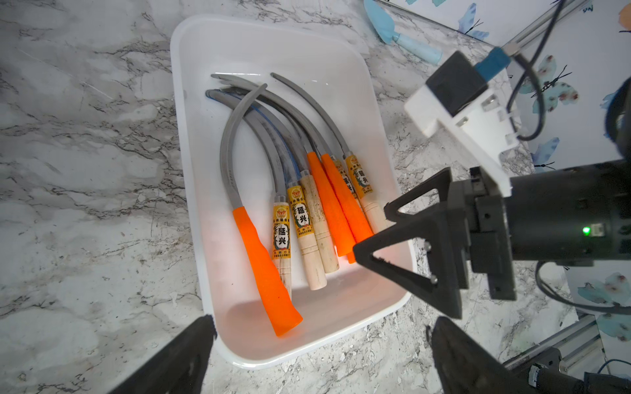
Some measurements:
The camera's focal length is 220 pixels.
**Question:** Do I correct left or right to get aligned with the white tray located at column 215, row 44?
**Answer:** left

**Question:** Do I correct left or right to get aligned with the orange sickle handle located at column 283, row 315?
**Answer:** left

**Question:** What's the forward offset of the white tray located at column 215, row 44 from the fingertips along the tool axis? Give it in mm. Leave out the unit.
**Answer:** 265

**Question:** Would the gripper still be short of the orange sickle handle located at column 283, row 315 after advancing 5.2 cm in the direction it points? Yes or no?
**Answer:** yes

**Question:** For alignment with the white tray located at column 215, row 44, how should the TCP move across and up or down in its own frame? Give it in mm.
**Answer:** left: 127 and up: 126

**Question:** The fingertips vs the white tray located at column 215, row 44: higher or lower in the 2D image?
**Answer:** lower

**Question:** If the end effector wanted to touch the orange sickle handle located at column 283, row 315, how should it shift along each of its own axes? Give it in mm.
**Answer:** left: 37, down: 123 and forward: 98

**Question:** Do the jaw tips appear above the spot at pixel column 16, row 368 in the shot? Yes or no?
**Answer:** yes

